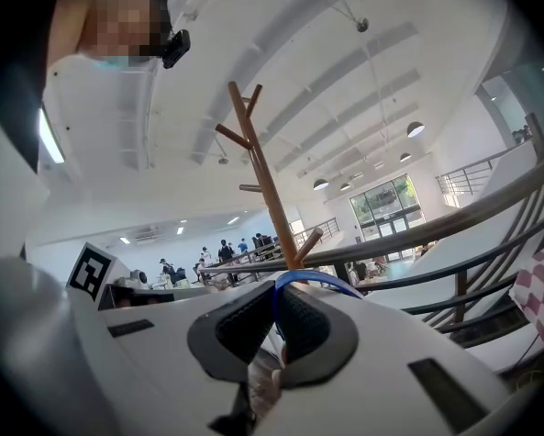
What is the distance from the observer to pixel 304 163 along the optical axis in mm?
5001

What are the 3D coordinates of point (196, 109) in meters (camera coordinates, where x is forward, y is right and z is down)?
(1.938, -1.370, -1.932)

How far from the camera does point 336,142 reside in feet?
13.592

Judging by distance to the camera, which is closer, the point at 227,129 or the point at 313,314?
the point at 313,314

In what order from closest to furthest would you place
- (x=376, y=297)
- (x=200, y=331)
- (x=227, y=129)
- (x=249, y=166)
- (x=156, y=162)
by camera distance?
1. (x=200, y=331)
2. (x=227, y=129)
3. (x=376, y=297)
4. (x=156, y=162)
5. (x=249, y=166)

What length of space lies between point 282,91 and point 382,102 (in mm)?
2793

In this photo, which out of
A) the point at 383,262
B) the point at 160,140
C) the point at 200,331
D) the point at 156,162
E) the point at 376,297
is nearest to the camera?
the point at 200,331

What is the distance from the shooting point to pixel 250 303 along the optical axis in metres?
0.079

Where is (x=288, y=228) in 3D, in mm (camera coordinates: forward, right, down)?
(290, 35, 21)

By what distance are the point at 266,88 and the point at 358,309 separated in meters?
3.244

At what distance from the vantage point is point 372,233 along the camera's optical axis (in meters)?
5.580

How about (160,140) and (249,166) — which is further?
(249,166)

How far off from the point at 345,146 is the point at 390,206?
3.254 m

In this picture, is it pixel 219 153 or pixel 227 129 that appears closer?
pixel 227 129

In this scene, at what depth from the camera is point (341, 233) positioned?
619.1 cm

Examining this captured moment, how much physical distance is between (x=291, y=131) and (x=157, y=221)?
4046 mm

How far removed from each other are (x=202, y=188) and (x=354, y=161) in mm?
5580

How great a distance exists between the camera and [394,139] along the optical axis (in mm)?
3662

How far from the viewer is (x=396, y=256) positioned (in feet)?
15.720

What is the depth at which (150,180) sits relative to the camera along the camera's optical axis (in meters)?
2.498

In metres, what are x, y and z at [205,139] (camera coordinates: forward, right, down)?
(2.670, -1.475, -1.738)

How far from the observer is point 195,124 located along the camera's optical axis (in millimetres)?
2228

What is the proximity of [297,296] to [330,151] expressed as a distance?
565.0 centimetres
